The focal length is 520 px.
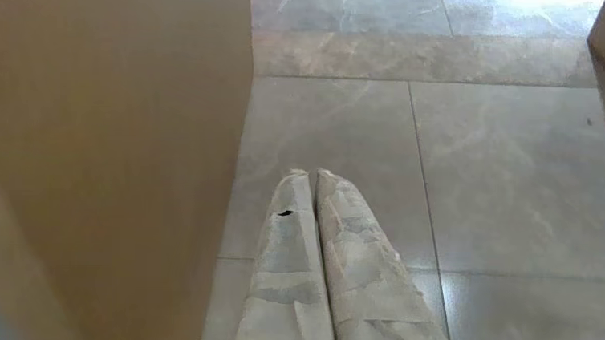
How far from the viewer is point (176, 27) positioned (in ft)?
2.012

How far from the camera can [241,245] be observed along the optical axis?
0.974m

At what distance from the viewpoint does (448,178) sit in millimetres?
1130

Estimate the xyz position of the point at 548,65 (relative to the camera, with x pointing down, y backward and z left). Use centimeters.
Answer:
(-27.7, -147.6, -65.4)

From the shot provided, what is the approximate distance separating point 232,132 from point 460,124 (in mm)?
554

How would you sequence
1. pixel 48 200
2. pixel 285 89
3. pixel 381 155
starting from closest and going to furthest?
pixel 48 200 → pixel 381 155 → pixel 285 89

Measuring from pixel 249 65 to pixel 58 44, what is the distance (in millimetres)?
1033

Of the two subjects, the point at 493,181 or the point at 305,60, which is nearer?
the point at 493,181

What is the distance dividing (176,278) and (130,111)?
0.261 meters

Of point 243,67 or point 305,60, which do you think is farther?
point 305,60

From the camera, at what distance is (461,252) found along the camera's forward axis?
0.980m

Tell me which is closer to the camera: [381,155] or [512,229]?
[512,229]

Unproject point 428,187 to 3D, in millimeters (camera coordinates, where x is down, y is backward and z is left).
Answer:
(38, -1108, -257)

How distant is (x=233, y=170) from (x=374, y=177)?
296mm

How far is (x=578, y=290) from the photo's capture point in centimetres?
92.5

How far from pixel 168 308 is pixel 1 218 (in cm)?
35.9

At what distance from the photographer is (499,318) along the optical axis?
876mm

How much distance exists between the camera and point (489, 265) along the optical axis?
96.0 cm

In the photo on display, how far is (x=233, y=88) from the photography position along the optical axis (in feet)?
3.490

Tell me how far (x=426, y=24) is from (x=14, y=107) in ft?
4.965

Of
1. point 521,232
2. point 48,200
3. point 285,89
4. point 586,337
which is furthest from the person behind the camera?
point 285,89

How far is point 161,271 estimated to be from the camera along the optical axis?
569 mm

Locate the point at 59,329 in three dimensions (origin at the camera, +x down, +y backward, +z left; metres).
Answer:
(0.114, -0.356, 0.174)
